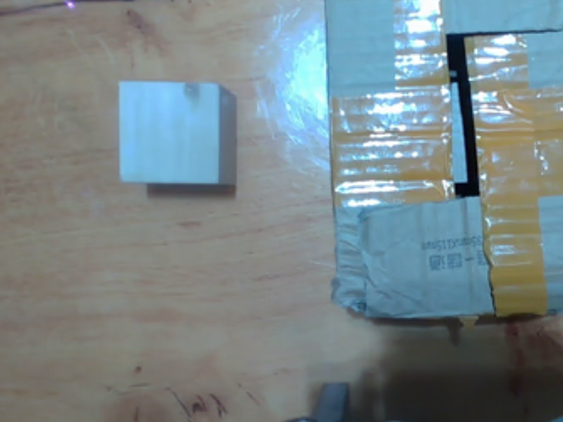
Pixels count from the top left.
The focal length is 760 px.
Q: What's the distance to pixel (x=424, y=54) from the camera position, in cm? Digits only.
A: 30.4
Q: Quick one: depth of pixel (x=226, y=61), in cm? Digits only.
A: 43.2
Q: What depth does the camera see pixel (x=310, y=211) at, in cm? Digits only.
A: 42.8
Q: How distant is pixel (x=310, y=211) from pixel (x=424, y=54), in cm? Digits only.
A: 14.6
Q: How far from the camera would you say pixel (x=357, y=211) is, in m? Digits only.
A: 0.310
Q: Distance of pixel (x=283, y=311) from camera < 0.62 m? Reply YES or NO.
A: YES
